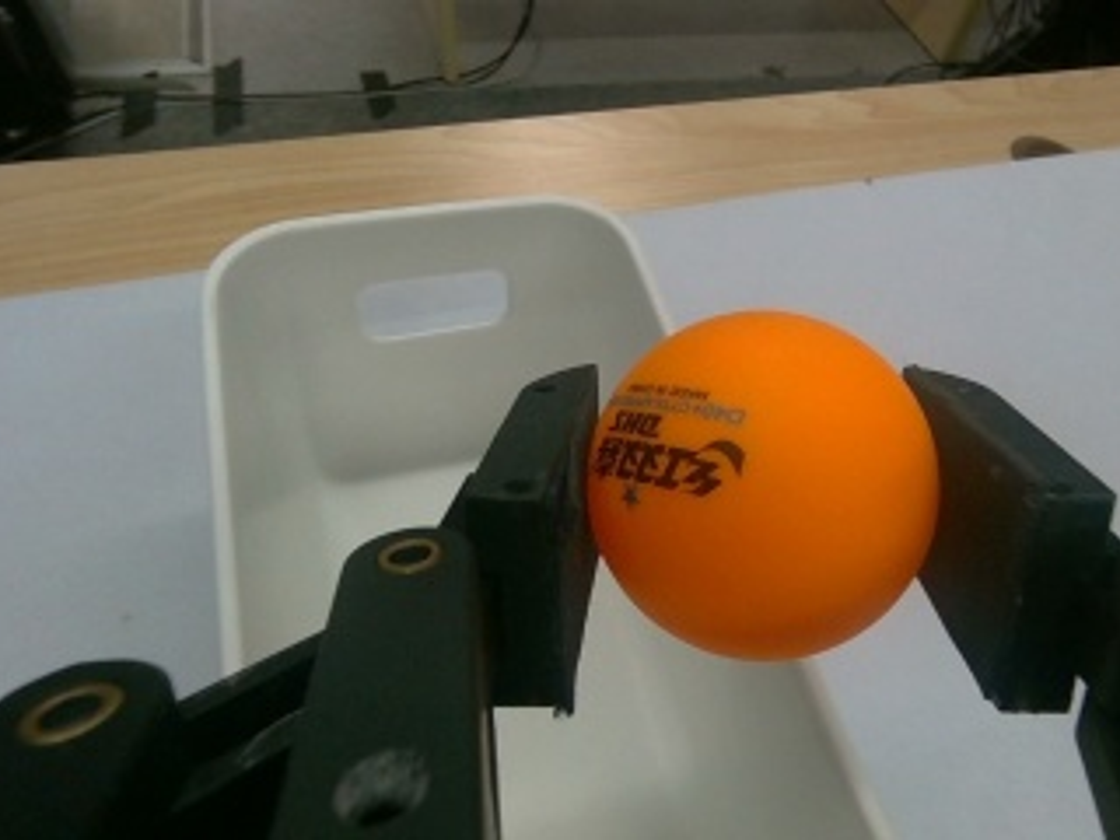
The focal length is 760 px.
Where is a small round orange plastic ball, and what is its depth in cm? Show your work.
Pixel: (761, 484)
Edges: (589, 486), (936, 486)
Size in the image = 936 - 589 = 347 px
Real size ≈ 4.0 cm
Depth = focal length * real size / size in the image = 760 * 4.0 / 347 = 8.8 cm
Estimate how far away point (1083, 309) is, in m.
0.353
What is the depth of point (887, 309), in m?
0.334
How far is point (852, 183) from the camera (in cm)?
38.1
